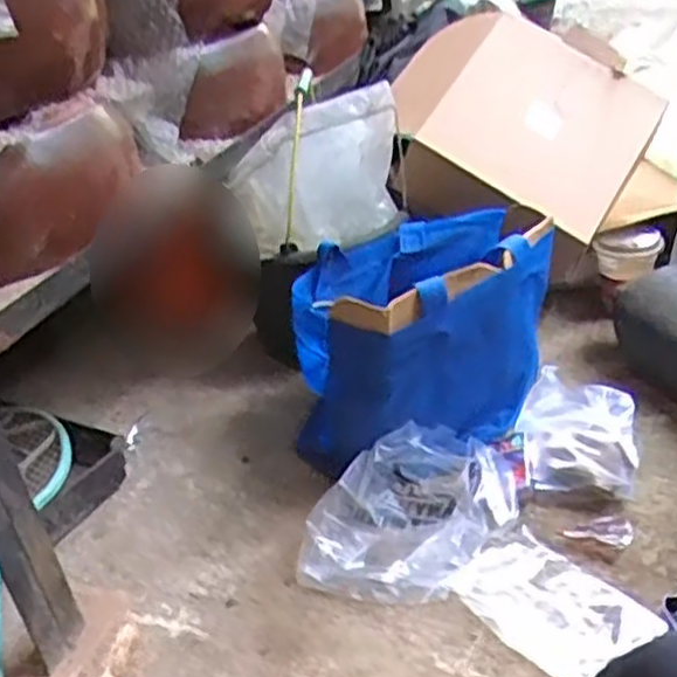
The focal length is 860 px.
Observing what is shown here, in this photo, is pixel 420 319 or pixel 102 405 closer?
pixel 420 319

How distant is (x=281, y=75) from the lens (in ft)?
3.932

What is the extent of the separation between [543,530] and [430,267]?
336 millimetres

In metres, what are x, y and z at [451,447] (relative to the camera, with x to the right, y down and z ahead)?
(0.123, 0.118, 0.927)

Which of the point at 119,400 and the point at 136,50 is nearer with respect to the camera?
the point at 136,50

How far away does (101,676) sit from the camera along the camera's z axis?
75.4 centimetres

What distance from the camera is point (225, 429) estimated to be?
1109 mm

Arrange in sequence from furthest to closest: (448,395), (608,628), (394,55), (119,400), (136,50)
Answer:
(394,55) > (119,400) > (136,50) > (448,395) > (608,628)

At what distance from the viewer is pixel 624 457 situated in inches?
34.56

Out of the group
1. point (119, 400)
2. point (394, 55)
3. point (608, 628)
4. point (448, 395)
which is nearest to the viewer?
point (608, 628)

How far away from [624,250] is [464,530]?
0.510 metres

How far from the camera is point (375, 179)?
3.684 feet

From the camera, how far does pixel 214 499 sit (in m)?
0.997

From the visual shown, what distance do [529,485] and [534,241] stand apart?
0.262 meters

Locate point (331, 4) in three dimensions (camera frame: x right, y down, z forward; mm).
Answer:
(-11, -562, 1482)

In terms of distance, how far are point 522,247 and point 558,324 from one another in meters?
0.319

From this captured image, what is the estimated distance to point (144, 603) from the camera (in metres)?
0.867

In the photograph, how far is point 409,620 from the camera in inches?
31.36

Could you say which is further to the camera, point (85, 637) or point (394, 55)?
point (394, 55)

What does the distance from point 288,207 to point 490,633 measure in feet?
1.865

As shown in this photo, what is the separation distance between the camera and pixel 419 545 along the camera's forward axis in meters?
0.893

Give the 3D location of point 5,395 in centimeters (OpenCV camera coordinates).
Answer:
(-44.9, 7.8, 117.1)

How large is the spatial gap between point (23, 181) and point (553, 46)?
767 millimetres
